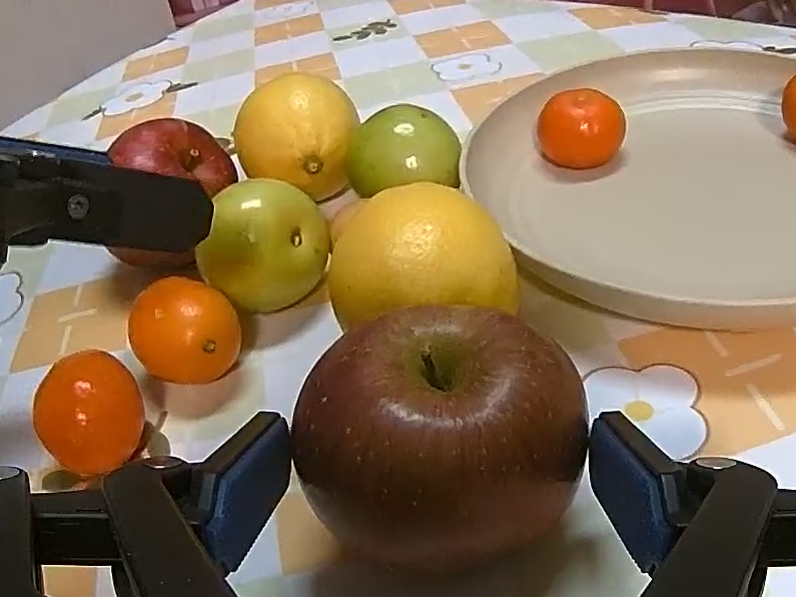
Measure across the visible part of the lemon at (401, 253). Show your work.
Actual size ~ 5.0 cm
Edge pixels: (332, 260), (506, 243)
Size in pixels = sqrt((506 - 332)**2 + (260 - 243)**2) = 175 px
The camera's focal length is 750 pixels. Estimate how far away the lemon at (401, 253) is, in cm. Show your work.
Depth = focal length * actual size / size in pixels = 750 * 5.0 / 175 = 21.4 cm
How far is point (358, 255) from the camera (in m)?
0.21
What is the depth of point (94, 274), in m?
0.31
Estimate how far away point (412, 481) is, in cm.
11.9
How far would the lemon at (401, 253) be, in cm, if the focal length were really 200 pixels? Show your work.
Depth = focal length * actual size / size in pixels = 200 * 5.0 / 175 = 5.7 cm
